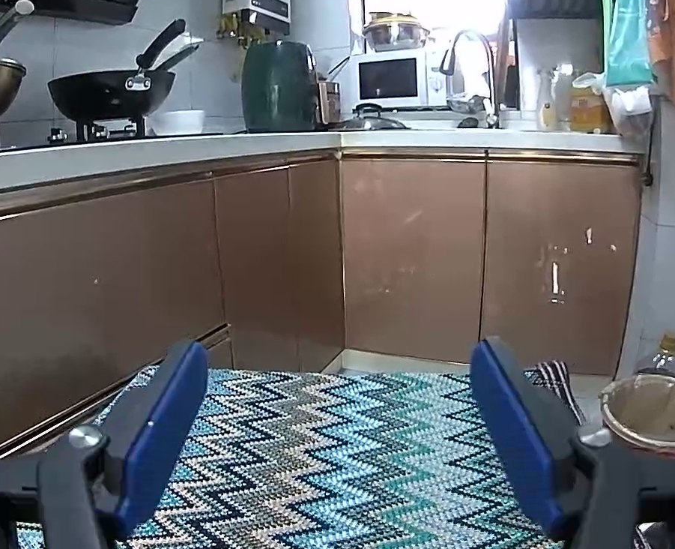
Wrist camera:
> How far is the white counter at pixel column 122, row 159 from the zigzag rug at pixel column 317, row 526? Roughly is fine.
About 0.6 m.
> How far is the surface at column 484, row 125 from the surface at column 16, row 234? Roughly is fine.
About 1.5 m.
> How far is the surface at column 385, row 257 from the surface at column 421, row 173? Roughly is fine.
About 0.3 m.
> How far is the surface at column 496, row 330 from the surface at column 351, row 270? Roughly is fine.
About 0.5 m.
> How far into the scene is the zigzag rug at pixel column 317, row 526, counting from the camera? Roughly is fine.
About 0.4 m.
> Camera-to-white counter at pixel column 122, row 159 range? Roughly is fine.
About 0.6 m.
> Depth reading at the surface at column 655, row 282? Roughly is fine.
About 1.0 m.
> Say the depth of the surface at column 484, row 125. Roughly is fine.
About 1.6 m.
